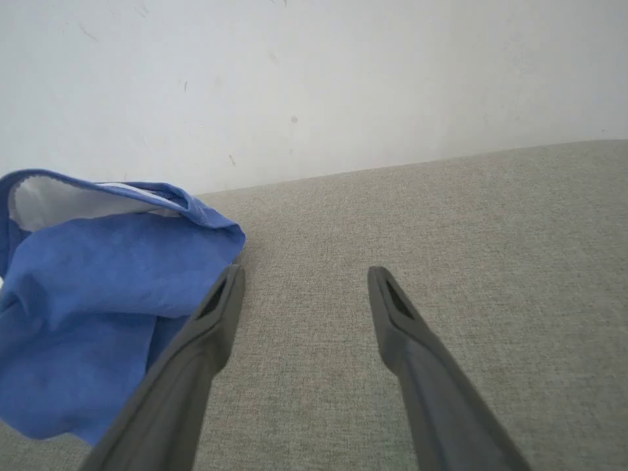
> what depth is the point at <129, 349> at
Roughly 18.1 centimetres from the viewpoint.
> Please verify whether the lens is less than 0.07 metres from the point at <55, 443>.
No.
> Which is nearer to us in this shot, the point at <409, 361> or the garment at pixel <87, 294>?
The point at <409, 361> is closer to the camera.
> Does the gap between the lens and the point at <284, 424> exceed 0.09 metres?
Yes.
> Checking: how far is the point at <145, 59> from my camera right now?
The depth is 46.5 centimetres.
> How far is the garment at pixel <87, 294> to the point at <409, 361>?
It comes to 16.8 centimetres.
